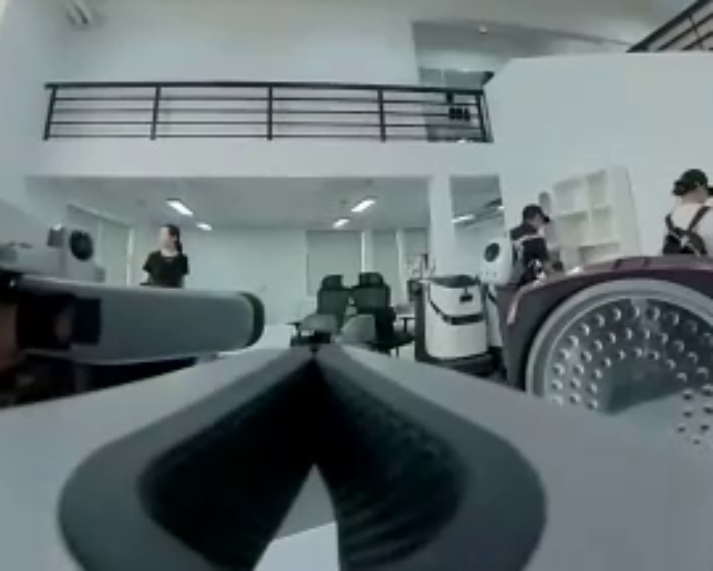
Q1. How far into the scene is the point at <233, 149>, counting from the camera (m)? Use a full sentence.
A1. The z-distance from the camera to the point at <233, 149> is 4.53 meters.

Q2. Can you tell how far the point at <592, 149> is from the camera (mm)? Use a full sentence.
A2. The point at <592, 149> sits 3410 millimeters from the camera.

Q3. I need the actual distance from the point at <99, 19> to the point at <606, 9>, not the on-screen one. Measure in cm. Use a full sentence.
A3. The real-world distance between the point at <99, 19> and the point at <606, 9> is approximately 882 centimeters.

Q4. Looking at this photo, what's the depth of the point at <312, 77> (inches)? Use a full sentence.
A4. Along the camera's viewing axis, the point at <312, 77> is 187 inches out.

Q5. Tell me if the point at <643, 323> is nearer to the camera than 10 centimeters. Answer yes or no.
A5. No

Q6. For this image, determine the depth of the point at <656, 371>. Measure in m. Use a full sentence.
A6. From the lens, the point at <656, 371> is about 0.34 meters away.

